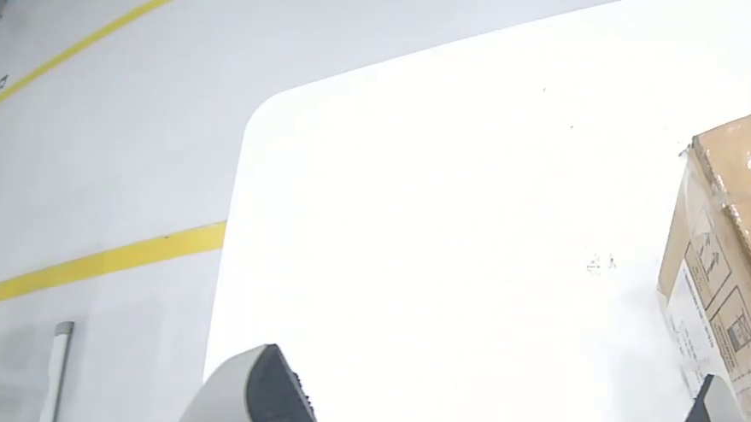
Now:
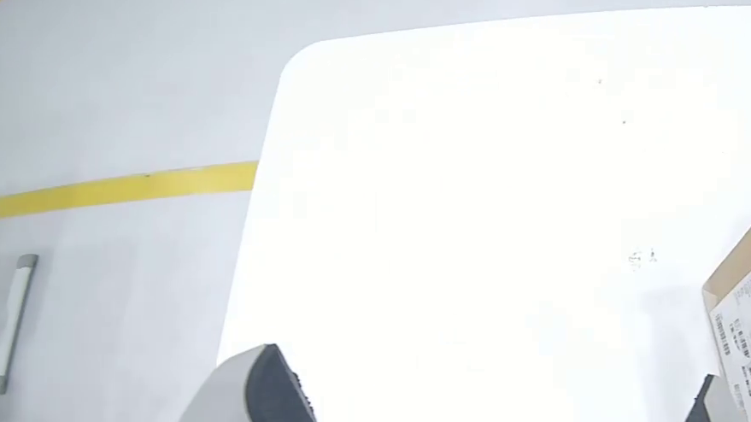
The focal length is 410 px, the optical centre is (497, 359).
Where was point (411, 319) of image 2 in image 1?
[369, 352]
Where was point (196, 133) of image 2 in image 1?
[208, 193]
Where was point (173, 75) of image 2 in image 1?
[184, 141]
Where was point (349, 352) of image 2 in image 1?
[312, 390]
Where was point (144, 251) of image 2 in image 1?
[168, 308]
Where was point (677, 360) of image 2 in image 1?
[639, 366]
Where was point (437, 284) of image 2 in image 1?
[391, 314]
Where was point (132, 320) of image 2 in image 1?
[161, 374]
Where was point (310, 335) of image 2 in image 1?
hidden
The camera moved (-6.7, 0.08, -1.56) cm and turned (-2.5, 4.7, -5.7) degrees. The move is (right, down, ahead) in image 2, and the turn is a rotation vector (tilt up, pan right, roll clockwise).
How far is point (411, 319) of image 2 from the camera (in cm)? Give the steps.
Match in image 1: (369, 352)
Lens distortion: small
Corrected for the turn = (369, 352) rotated by (2.5, -4.7, 5.7) degrees = (333, 319)
Disparity in x = 333 - 411 = -78 px
Pixels from centre = 333 - 497 = -164 px
Depth = (focal length · move right - pixels from centre · move ahead) / disparity = (410 · (-6.7) - (-164) · (-1.56)) / (-78) = (-2747 - 255.84) / (-78) = -3002.84 / (-78) = 38.5 cm
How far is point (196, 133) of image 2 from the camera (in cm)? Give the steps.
Match in image 1: (208, 193)
Lens distortion: too large to triangulate
Depth ≈ 127.4 cm
